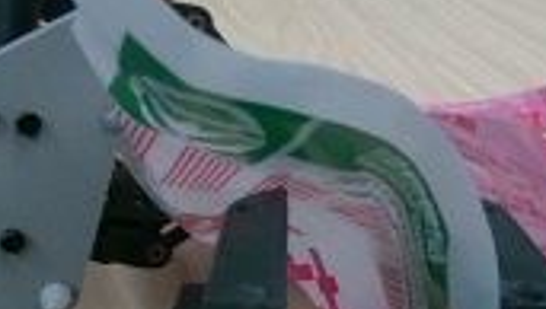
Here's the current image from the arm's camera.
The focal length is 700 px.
farther target (pixel column 68, row 71, pixel column 247, row 27): Pixel column 247, row 27
estimated depth of pixel column 91, row 304: 27.2 cm
pixel column 531, row 4 observed depth: 38.2 cm
